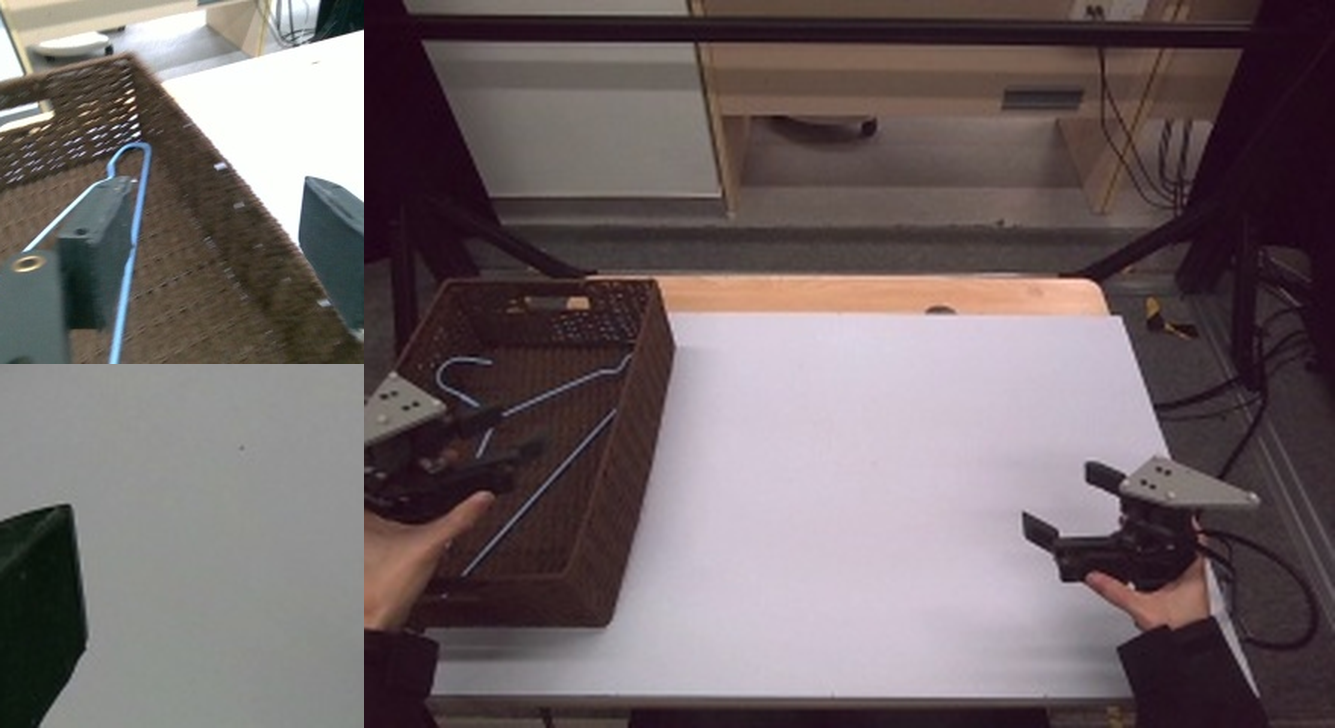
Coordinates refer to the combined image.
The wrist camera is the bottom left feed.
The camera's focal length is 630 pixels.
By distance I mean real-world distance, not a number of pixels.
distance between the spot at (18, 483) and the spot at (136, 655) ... 133 mm
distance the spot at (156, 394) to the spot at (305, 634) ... 190 mm
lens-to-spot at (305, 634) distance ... 230 mm
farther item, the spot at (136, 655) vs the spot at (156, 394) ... The spot at (156, 394)
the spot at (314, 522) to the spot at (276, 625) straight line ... 54 mm
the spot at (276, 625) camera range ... 236 mm
